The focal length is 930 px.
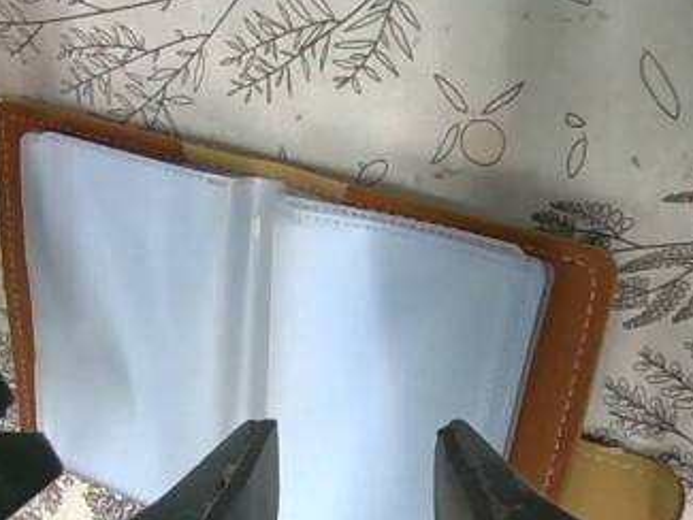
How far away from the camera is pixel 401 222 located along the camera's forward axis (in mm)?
189

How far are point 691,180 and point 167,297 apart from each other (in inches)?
4.74

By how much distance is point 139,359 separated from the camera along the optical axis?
0.231 metres

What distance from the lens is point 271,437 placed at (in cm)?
13.7

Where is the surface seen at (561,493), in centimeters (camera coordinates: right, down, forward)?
(4.6, 4.9, 19.2)

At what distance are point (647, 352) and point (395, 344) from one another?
51mm

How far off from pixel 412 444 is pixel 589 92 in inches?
3.21

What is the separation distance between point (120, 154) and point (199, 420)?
0.067 metres

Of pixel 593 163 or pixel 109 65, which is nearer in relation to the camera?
pixel 593 163

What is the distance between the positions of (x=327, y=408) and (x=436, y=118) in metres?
0.069

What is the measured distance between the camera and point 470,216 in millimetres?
188

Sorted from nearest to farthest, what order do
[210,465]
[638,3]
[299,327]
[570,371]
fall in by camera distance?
[210,465]
[638,3]
[570,371]
[299,327]

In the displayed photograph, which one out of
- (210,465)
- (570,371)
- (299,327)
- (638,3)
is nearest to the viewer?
(210,465)

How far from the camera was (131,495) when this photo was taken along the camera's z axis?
9.71 inches

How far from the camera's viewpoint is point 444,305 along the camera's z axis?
0.614 ft

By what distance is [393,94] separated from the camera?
0.622 feet

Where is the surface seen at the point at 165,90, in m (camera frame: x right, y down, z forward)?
(-0.042, -0.039, 0.217)

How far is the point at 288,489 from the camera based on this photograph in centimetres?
21.9

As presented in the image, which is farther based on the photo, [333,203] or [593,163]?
[333,203]

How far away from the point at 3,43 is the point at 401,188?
0.115m

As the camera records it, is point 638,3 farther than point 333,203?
No

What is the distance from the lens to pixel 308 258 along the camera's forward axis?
0.201 metres

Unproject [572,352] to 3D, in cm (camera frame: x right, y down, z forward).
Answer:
(4.5, 1.9, 18.2)
